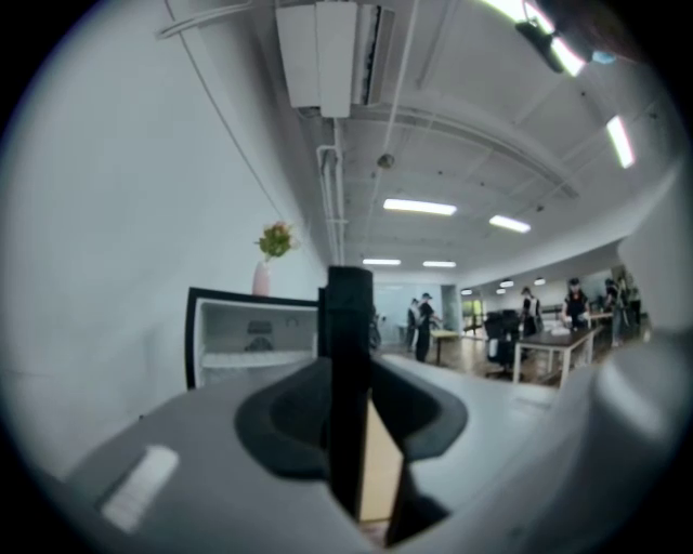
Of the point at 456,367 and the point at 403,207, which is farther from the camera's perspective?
the point at 456,367

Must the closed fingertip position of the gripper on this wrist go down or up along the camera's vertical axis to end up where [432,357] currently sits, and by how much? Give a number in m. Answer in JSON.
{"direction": "down", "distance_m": 1.876}

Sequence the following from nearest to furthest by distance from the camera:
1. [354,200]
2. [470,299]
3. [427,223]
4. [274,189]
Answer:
[274,189]
[354,200]
[427,223]
[470,299]

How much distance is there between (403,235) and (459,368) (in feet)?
12.689

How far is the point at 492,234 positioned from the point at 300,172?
553.4 centimetres

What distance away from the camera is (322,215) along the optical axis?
3448mm

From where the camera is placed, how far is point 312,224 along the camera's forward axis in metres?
3.046

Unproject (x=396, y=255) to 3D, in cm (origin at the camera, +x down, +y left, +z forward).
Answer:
(-76.6, -168.1, 536.1)

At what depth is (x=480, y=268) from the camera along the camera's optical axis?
459.5 cm

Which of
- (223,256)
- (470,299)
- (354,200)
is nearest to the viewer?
(223,256)

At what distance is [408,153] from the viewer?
2193mm

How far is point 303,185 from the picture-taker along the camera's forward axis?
94.14 inches

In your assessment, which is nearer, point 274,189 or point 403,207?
point 274,189

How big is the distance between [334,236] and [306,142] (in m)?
1.839

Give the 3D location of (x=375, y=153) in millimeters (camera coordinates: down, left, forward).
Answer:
(-2069, -459, 2275)

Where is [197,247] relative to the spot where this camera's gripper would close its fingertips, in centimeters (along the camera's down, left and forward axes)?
(-19.8, 70.0, 48.1)

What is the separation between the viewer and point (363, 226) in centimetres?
450.8

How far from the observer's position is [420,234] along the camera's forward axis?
465.9 cm

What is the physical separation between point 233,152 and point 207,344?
41.53 inches

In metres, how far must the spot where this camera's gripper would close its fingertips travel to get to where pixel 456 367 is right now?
3.784

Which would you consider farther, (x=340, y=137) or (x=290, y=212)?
(x=290, y=212)

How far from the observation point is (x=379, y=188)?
10.060ft

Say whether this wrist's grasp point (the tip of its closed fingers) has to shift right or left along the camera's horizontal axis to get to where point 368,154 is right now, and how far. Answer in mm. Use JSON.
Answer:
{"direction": "right", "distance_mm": 347}

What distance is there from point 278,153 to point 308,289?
6.880 ft

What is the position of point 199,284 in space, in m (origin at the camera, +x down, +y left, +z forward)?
(0.027, 0.695, 0.614)

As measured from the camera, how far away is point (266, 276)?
1.719ft

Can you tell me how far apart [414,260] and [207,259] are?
5673mm
